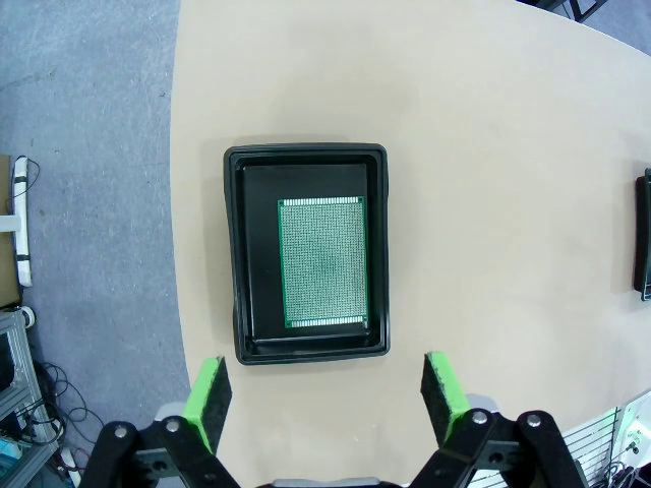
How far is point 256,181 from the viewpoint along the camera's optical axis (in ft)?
1.062

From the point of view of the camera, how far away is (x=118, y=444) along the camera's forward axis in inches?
3.60

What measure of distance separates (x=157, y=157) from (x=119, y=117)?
0.218 metres

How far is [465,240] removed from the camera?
35.9cm

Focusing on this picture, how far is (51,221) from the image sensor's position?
1077 millimetres

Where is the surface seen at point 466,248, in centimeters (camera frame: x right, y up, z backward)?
(14.4, 0.0, -36.0)

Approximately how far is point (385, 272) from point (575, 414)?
1.291ft

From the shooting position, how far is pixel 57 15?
979 mm

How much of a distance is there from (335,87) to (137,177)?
3.339 feet

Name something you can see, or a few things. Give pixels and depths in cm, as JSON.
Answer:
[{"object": "ESD tray", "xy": [233, 254], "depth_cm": 29.9}, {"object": "table", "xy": [489, 203], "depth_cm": 35.9}]

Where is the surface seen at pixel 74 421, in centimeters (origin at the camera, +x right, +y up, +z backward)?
(-105.3, -72.1, -115.3)

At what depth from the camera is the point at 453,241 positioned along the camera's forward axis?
14.06 inches

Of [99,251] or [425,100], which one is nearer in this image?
[425,100]

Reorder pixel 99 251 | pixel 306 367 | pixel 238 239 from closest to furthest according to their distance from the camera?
pixel 238 239 → pixel 306 367 → pixel 99 251

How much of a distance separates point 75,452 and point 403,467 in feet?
5.166

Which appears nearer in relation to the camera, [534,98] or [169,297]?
[534,98]

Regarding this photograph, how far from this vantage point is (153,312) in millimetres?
1163

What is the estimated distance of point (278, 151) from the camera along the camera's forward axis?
0.298 m
